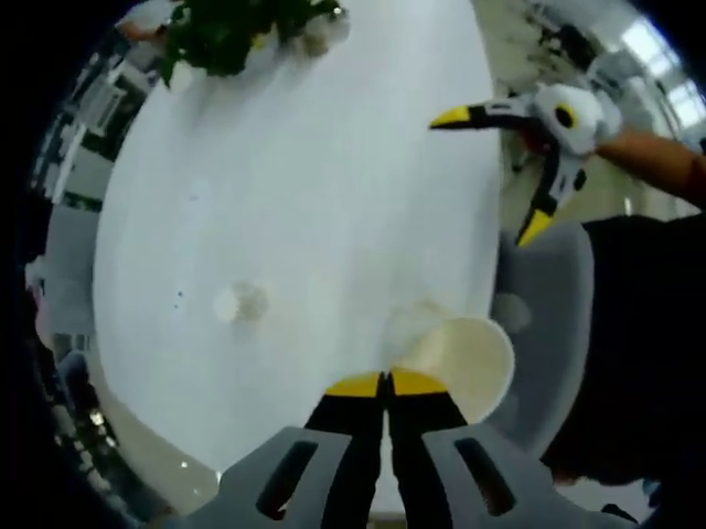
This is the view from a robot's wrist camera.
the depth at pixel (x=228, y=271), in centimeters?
Approximately 35.7 cm.

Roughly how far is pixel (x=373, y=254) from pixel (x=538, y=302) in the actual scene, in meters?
Approximately 0.289 m.

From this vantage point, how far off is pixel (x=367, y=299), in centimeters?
Approximately 36.3 cm.

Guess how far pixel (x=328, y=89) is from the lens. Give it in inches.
Approximately 14.4 in.

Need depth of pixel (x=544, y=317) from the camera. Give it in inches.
Approximately 12.2 in.

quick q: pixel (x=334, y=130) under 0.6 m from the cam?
Yes.

